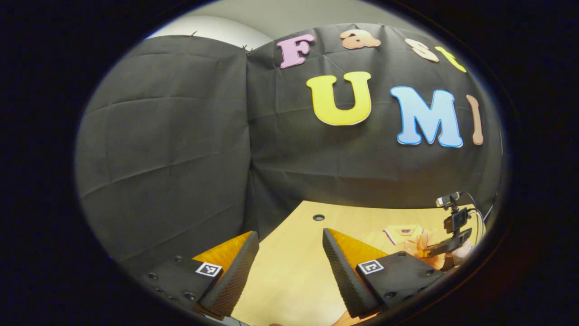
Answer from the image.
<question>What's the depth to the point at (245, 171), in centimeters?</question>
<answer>That's 98.9 centimeters.</answer>
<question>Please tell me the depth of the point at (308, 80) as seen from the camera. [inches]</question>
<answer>I'd estimate 27.0 inches.</answer>
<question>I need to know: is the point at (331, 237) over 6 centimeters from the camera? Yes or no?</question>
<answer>yes</answer>
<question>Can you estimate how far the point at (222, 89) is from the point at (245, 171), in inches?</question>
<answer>26.8 inches</answer>
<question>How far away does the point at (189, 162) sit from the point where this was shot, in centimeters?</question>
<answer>Depth: 63.7 centimeters.</answer>
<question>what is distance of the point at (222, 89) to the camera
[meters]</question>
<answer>Roughly 0.761 meters from the viewpoint.</answer>
